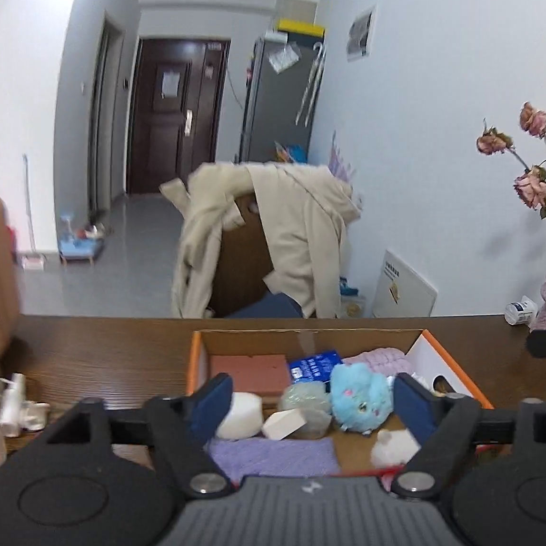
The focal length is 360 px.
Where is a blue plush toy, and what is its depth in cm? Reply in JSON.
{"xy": [359, 396], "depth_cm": 39.1}
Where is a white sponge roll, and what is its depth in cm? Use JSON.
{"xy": [244, 414], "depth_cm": 34.7}
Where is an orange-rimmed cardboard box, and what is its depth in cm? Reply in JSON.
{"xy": [428, 361], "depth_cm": 47.6}
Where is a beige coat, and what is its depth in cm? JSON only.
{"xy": [295, 228], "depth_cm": 105.0}
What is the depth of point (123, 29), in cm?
257.6
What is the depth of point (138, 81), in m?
3.411
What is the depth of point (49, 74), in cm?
154.8
